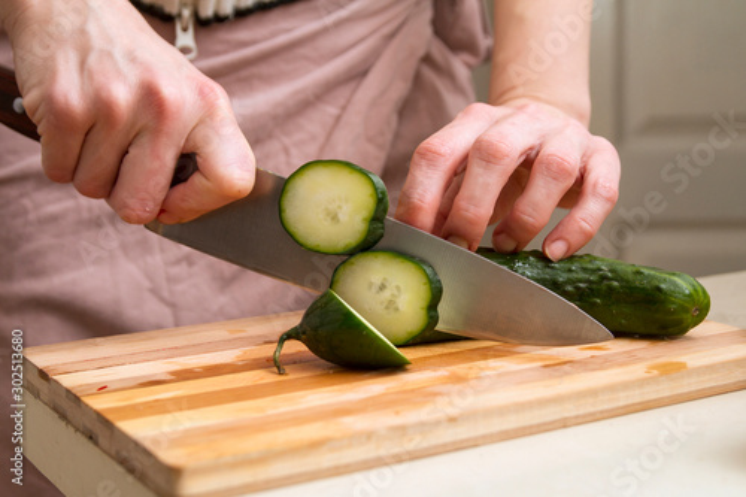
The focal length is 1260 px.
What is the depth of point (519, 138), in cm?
53.1
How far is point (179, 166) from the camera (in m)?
0.479
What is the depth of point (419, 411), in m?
0.423
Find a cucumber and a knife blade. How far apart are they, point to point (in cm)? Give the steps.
Cucumber: pixel (615, 290), depth ≈ 52.5 cm
Knife blade: pixel (460, 272), depth ≈ 50.1 cm
Offset in the image plane ≈ 6.7 cm
Depth offset = 52.5 − 50.1 = 2.4 cm
Straight-line distance = √(offset in the image plane² + depth offset²) = √(6.7² + 2.4²) = 7.1 cm
